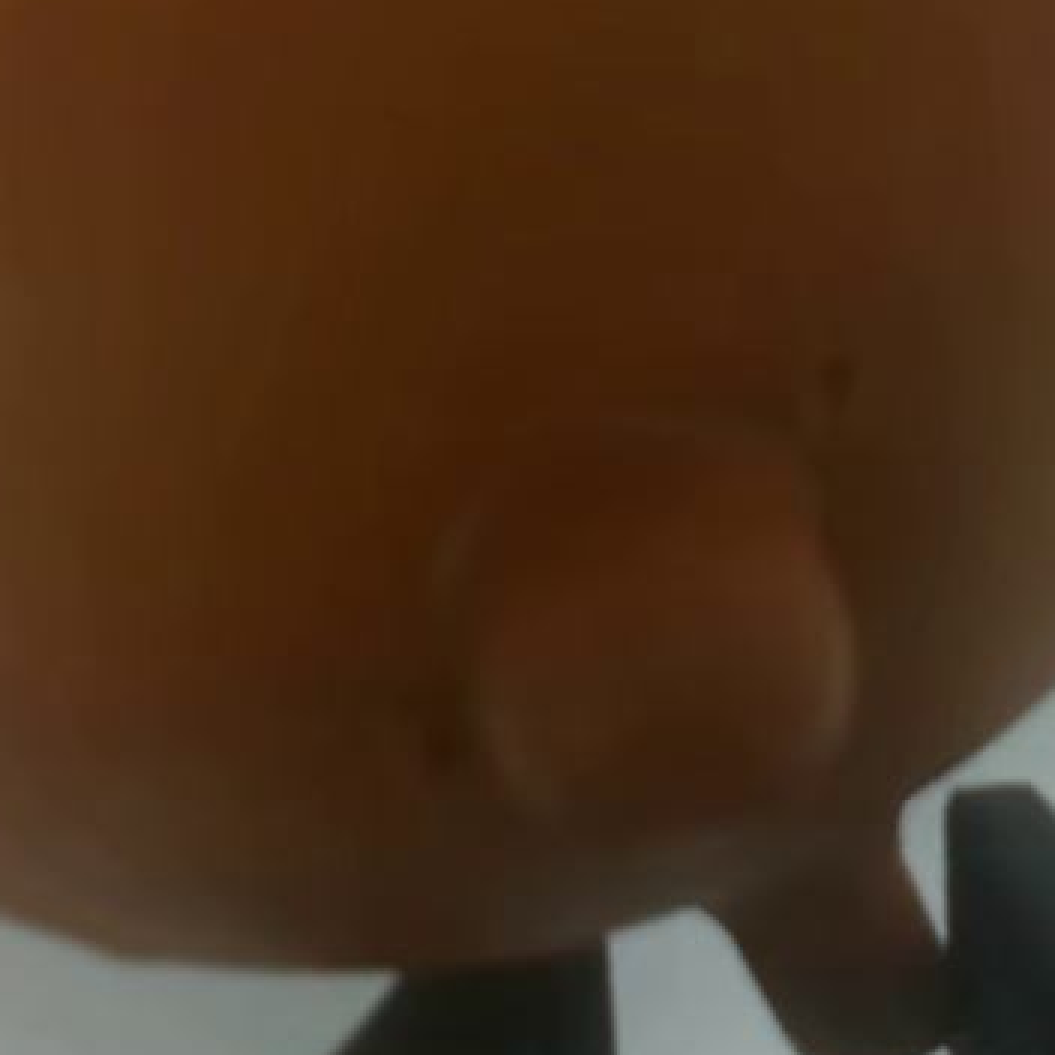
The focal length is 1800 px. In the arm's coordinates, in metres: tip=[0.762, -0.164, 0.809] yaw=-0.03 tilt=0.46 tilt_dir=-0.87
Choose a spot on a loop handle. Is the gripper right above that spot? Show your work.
Loop handle: at (831, 987)
Where the gripper would land: (759, 891)
Gap right in the image ≈ 0.000 m
Gap up in the image ≈ 0.008 m (measured in the arm's xy plane; from this camera angle, the point appears below the landing spot)
Image right, in the arm's axes = (cos(yaw), sin(yaw)) = (cos(-0.03), sin(-0.03)) = (1.000, -0.030)
Image up, in the arm's axes = (-sin(yaw), cos(yaw)) = (0.030, 1.000)
Move = gap right × image right + gap up × image up = 0.000 × (1.000, -0.030) + 0.008 × (0.030, 1.000) = (0.000, 0.008) m
Goal = tip + move = (0.762, -0.164) + (0.000, 0.008) = (0.762, -0.156) m
Distance to move = √(0.000² + 0.008²) = 0.008 m
Lined up (within 0.02 m)? 0.008 < 0.02, so yes
